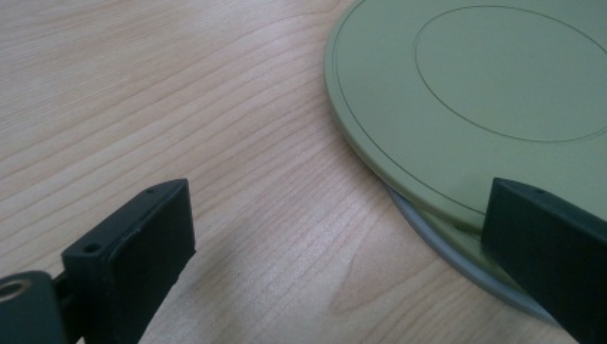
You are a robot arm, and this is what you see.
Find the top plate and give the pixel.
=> 487,86
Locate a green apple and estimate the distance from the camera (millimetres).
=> Green apple not found.
